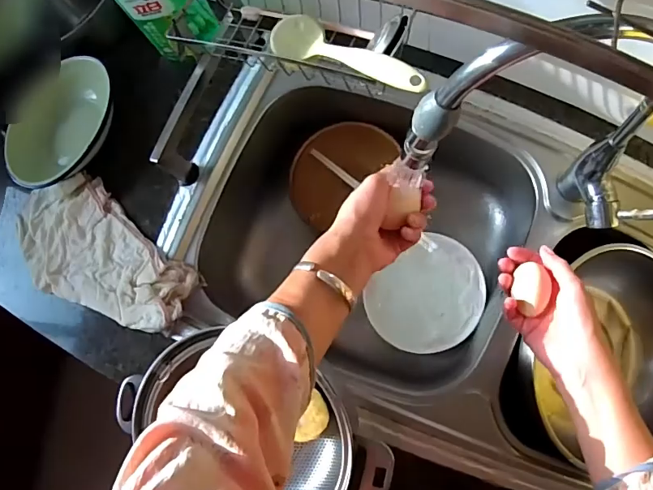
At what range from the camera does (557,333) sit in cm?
41.4

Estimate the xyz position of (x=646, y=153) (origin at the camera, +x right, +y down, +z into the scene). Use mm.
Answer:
(422, -139, 561)

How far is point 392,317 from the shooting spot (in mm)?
723

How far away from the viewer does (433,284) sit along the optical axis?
0.73 metres

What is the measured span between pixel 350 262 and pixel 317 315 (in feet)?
0.22

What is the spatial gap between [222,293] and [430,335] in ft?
1.07

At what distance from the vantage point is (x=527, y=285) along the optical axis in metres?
0.45

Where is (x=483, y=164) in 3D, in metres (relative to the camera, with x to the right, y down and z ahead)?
(0.232, -0.125, 0.713)

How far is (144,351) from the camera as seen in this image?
0.64 m

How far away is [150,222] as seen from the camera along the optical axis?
0.66 metres

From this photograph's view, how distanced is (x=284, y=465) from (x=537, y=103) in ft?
1.75

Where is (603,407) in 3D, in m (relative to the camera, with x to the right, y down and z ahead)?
(0.236, 0.135, 0.360)

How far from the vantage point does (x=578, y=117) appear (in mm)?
579

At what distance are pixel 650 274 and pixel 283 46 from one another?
0.55 metres

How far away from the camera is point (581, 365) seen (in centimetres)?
38.4

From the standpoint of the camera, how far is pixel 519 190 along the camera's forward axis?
0.70 metres
